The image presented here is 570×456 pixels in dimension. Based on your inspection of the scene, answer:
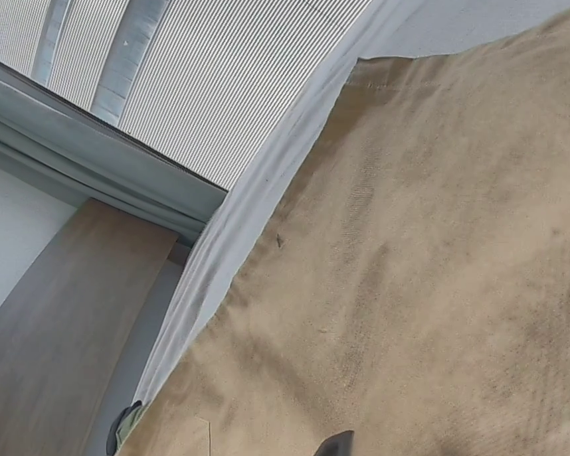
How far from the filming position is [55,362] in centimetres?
84.9

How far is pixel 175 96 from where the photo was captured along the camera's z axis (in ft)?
3.871

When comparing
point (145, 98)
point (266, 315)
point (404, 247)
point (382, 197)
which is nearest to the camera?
point (404, 247)

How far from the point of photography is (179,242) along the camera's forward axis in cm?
139.0

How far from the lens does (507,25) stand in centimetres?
12.9

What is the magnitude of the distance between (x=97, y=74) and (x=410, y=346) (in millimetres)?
1424

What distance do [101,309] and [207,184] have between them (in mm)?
566

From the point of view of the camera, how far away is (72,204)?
132.6 cm

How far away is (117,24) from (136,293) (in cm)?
90.0

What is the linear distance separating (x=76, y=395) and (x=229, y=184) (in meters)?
0.878

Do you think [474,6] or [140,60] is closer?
[474,6]

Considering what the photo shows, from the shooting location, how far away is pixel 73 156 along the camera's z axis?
3.843ft

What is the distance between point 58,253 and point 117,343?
1.260 ft

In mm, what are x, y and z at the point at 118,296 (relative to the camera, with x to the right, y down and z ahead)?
(-550, 212, 1087)

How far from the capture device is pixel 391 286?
119 millimetres

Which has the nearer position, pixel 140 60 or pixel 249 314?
pixel 249 314

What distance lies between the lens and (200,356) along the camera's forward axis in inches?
10.26

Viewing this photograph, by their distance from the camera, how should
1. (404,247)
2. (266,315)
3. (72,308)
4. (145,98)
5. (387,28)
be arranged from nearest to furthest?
(404,247), (266,315), (387,28), (72,308), (145,98)

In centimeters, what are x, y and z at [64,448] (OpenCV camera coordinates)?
(-57.6, 51.9, 70.0)

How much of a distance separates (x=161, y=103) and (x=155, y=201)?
35.1 cm

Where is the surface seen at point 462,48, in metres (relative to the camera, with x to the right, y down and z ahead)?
(0.093, -0.102, 0.162)

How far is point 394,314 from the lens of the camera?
4.43 inches

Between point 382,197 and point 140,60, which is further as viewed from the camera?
point 140,60
